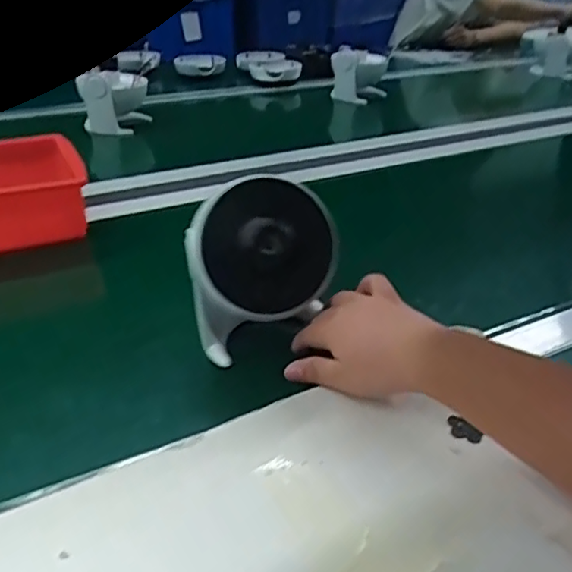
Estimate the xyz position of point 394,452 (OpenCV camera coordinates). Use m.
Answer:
(0.070, 0.107, 0.391)

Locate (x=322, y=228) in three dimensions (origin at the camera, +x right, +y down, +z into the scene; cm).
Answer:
(2.8, -4.5, 47.5)

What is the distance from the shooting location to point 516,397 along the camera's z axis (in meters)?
0.357

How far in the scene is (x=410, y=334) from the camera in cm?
40.3

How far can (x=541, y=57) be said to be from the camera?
1.571 m

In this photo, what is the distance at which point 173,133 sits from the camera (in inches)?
55.85

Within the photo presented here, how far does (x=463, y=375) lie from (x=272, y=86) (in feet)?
3.688

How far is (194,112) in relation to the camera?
1415 millimetres

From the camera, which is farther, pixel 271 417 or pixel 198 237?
pixel 198 237

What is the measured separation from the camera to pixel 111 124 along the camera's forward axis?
1028 mm

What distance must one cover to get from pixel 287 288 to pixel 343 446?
0.130 meters

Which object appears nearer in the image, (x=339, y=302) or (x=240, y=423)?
(x=240, y=423)

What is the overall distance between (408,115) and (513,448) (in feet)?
5.965

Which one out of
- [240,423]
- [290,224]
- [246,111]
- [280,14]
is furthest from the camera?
[280,14]

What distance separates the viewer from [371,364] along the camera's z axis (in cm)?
41.5

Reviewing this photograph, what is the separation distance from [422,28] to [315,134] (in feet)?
2.352

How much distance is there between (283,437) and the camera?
0.404 metres

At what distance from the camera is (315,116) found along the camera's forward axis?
53.05 inches

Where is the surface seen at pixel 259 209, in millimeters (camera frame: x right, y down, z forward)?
(-20, -60, 469)

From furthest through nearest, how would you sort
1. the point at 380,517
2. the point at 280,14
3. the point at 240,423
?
the point at 280,14, the point at 240,423, the point at 380,517

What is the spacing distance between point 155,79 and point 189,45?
44.08 inches

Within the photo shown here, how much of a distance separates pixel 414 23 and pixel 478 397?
71.32 inches

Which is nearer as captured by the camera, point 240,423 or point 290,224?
point 240,423
